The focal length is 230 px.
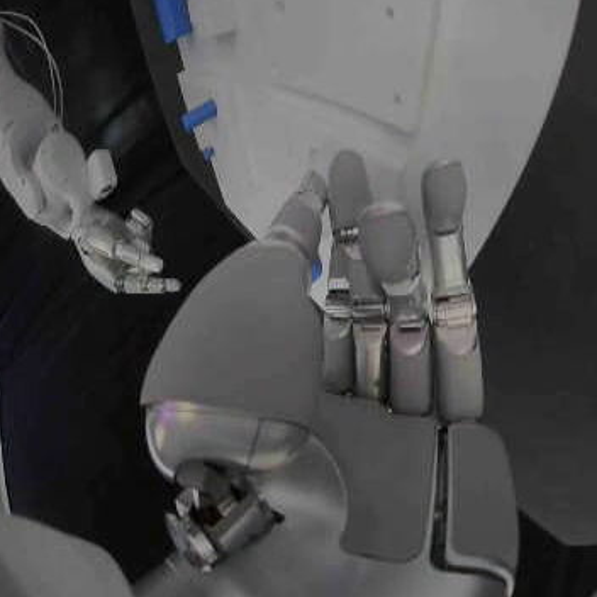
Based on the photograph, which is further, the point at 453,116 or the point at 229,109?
the point at 229,109

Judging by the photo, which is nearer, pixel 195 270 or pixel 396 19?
pixel 396 19

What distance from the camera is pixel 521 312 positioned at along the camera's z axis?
0.310ft

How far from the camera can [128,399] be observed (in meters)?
0.70

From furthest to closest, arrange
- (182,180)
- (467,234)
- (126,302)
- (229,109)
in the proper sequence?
(182,180), (126,302), (229,109), (467,234)

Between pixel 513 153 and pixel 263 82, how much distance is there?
163 millimetres

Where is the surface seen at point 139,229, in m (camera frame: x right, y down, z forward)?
(-0.231, -0.072, 0.284)

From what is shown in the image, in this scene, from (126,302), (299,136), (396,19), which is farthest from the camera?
(126,302)

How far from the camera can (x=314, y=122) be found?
0.13 metres

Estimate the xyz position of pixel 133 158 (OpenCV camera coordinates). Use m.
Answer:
(-0.919, -0.572, 0.977)

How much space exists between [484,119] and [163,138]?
138.6cm

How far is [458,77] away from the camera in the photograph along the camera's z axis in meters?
0.06

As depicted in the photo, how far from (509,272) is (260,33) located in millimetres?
196

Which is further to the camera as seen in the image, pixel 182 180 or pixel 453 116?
pixel 182 180

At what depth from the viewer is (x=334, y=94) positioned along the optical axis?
10.0 centimetres

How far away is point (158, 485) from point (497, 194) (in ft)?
2.96

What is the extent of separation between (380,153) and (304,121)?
0.06 metres

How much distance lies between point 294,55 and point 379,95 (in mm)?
59

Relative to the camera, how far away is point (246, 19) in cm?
11.2

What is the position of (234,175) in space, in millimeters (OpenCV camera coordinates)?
(-85, -127, 278)

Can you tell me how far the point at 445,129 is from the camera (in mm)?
75

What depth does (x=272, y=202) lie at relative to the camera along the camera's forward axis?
24.2 centimetres

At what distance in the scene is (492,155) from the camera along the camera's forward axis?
0.213 ft
